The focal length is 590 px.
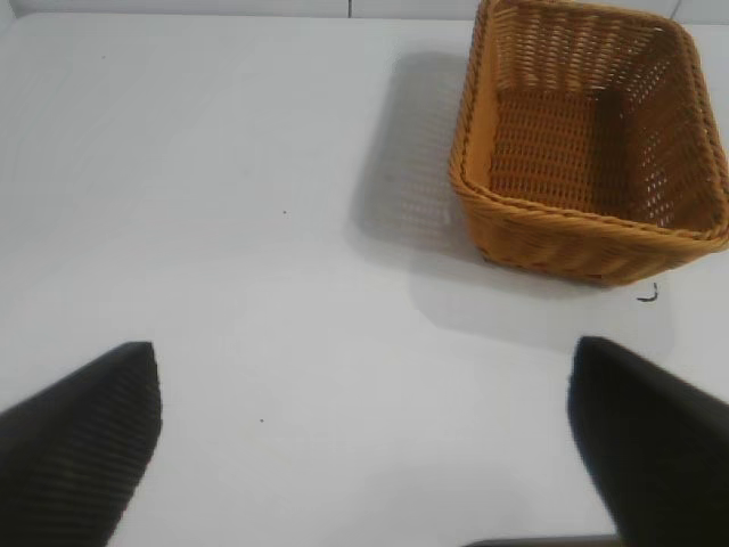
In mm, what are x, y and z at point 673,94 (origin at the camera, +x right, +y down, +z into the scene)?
(253, -137, 496)

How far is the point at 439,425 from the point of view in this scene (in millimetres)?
378

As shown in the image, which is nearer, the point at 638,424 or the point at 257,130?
the point at 638,424

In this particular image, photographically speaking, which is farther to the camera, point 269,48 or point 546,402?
point 269,48

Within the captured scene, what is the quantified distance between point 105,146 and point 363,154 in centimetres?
22.7

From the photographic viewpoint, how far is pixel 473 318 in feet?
1.416

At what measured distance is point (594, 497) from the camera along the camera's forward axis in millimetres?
359

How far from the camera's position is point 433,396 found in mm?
390

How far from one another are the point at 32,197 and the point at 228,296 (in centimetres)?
18.9

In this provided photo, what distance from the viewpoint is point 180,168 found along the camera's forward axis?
1.666ft

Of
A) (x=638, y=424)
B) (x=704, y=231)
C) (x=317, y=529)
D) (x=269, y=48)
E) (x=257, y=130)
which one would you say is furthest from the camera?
(x=269, y=48)

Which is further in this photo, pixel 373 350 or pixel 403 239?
pixel 403 239

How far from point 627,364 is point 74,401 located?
0.303ft

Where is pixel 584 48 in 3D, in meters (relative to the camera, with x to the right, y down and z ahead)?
(0.203, -0.199, 0.562)

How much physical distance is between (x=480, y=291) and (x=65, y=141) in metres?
0.378

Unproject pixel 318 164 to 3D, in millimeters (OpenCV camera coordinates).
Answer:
(-47, -83, 523)

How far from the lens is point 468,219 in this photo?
16.27 inches

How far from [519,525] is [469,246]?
21.1 cm

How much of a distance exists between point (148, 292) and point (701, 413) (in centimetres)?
39.6

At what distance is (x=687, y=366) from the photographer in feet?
1.382

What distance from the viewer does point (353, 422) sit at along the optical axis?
0.375 metres

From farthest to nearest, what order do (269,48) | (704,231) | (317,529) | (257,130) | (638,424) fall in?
(269,48)
(257,130)
(704,231)
(317,529)
(638,424)

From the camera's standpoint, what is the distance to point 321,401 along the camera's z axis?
381 millimetres
